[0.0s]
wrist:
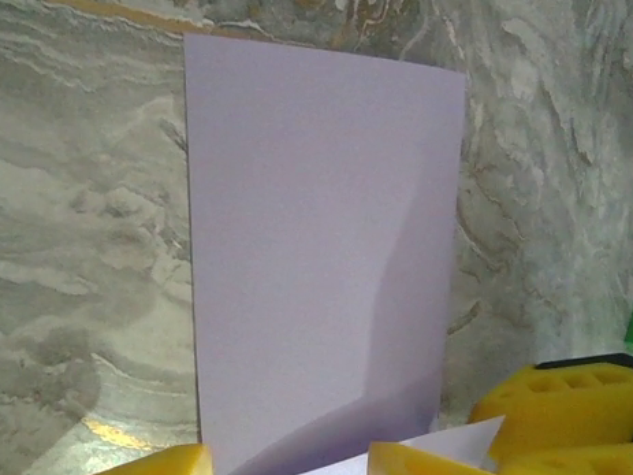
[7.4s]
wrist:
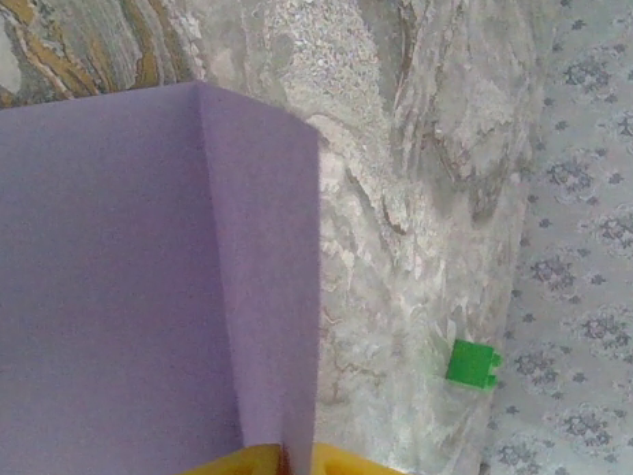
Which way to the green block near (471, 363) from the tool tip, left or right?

right

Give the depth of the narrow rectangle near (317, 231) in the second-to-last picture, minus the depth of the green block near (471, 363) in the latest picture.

-0.261 meters

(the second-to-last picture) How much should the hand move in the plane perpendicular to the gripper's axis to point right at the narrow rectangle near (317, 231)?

right 0.007 meters, then up 0.023 meters

